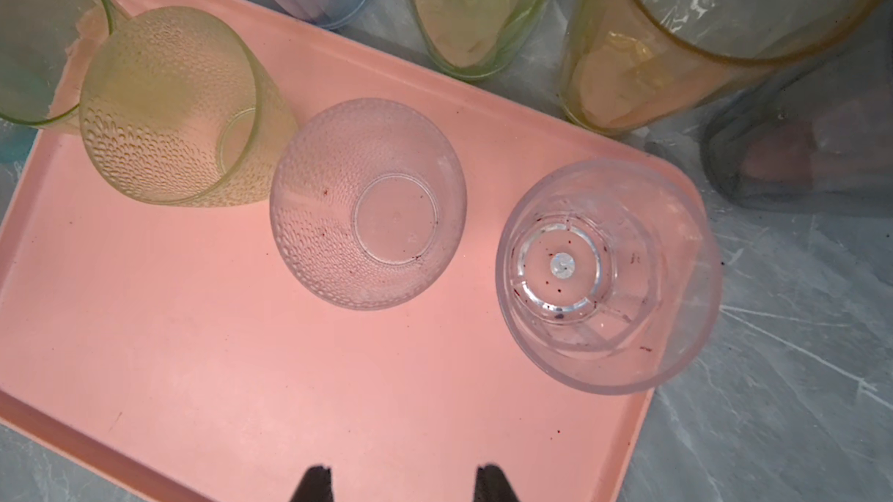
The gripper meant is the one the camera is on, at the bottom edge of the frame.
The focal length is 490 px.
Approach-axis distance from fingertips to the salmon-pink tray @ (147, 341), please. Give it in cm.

17.0cm

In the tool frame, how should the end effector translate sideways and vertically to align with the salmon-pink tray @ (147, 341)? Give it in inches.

6.4in to the left, 4.3in down

